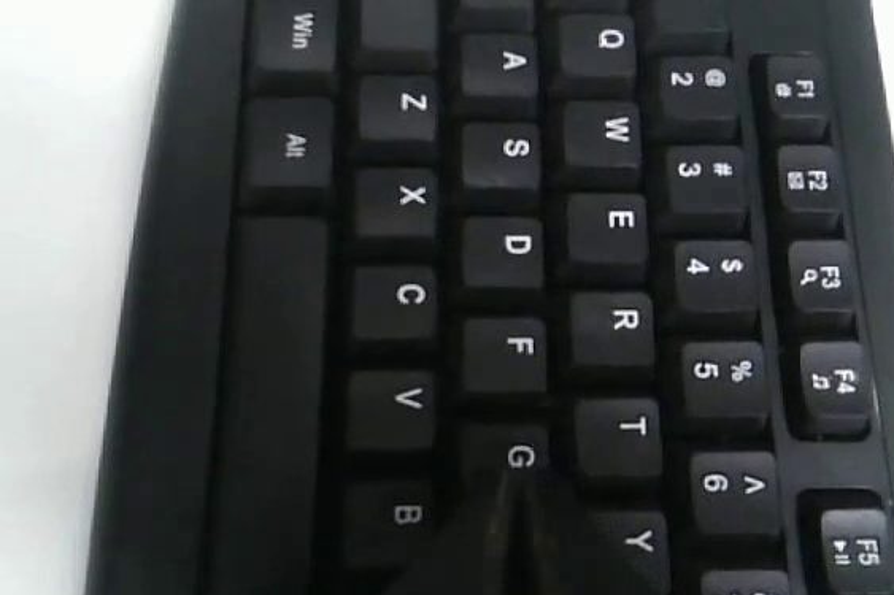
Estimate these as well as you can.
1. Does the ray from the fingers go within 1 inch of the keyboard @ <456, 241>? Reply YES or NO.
NO
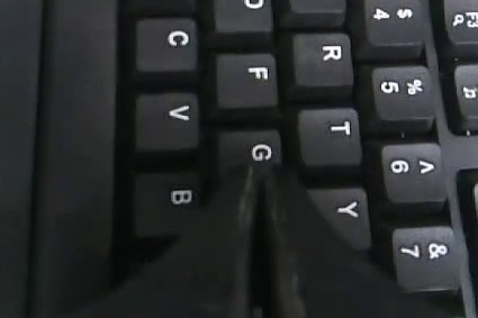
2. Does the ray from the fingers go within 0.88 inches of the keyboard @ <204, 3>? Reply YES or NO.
NO
